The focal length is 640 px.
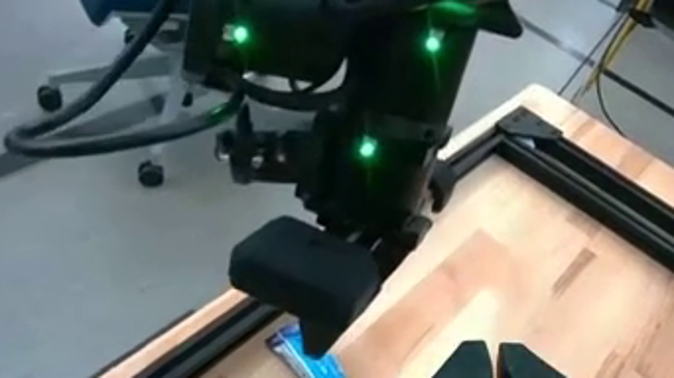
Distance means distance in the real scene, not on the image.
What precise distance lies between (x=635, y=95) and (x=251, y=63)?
272.2cm

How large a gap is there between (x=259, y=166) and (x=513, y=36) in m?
0.143

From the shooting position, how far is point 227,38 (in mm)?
279

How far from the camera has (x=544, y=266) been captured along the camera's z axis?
0.573 meters

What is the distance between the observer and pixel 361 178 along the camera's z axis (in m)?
0.321

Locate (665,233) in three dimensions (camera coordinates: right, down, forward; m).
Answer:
(0.338, 0.044, 0.617)

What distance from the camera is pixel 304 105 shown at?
327 mm

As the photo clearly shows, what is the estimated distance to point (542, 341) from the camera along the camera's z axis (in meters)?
0.506

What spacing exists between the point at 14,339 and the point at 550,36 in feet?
7.915

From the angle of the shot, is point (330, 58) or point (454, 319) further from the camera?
point (454, 319)

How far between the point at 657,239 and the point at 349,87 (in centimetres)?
44.2

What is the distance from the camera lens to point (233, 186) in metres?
1.793

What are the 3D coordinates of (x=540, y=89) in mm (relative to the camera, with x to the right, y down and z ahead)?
(260, -127, 800)

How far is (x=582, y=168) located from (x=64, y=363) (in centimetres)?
111.7

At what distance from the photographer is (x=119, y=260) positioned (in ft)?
5.101

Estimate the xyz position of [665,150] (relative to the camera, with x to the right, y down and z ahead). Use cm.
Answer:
(128.6, -15.8, 237.4)

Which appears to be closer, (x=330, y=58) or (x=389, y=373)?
(x=330, y=58)

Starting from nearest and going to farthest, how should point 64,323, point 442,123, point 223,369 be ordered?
1. point 442,123
2. point 223,369
3. point 64,323

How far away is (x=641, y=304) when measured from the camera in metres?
0.557

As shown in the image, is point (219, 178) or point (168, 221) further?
point (219, 178)

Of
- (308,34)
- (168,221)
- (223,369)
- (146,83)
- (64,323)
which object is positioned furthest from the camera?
(146,83)

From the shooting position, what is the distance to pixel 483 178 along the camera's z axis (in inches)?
25.66

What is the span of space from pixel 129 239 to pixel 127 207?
0.106 metres
